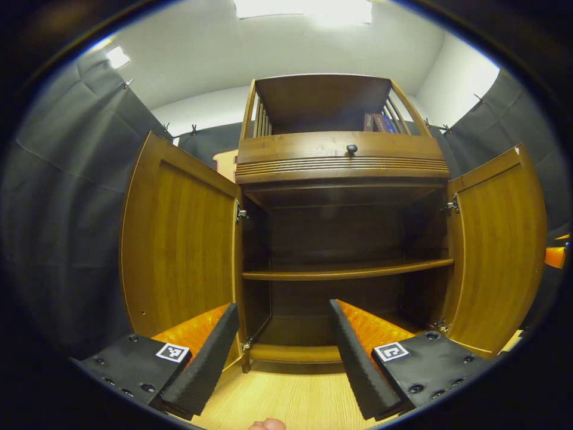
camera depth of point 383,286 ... 68.5 cm
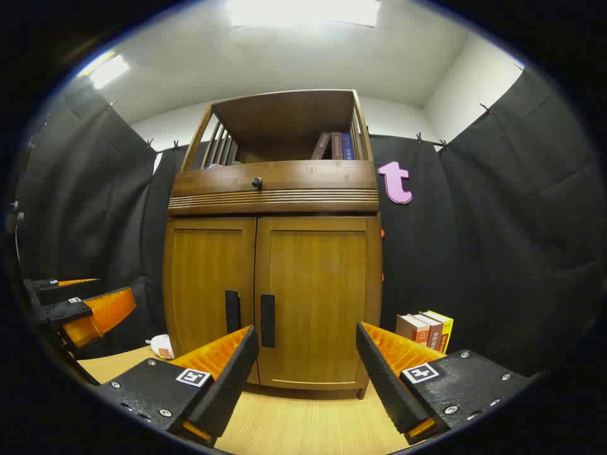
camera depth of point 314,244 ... 45.8 cm
